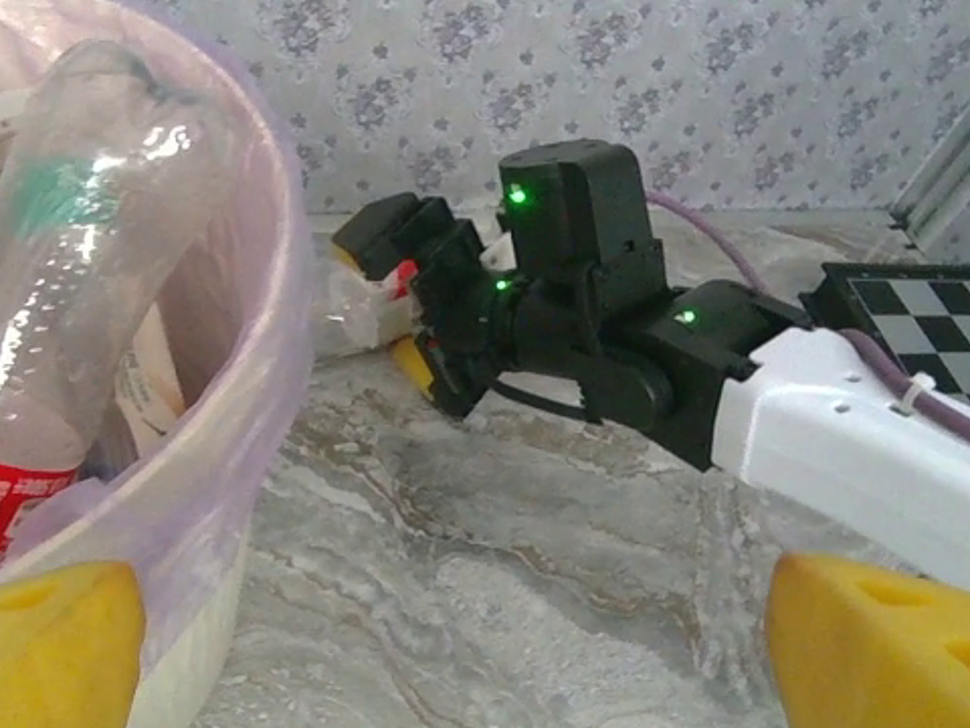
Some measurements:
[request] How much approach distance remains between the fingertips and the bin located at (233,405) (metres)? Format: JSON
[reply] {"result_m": 0.097}
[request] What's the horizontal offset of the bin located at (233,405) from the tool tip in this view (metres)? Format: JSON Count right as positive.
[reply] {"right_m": -0.054}
